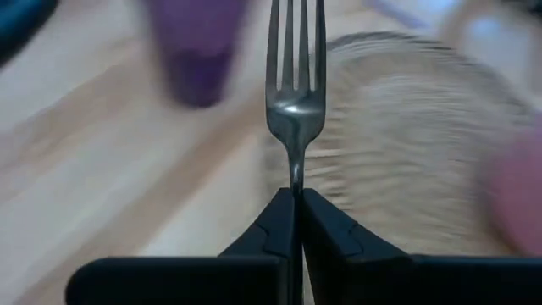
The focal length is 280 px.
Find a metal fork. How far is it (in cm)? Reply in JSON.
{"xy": [294, 105], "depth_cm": 10.6}
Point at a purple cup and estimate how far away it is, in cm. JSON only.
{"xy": [196, 24], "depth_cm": 29.0}
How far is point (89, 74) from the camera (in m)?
0.236
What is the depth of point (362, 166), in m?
0.258
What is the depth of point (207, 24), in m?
0.294
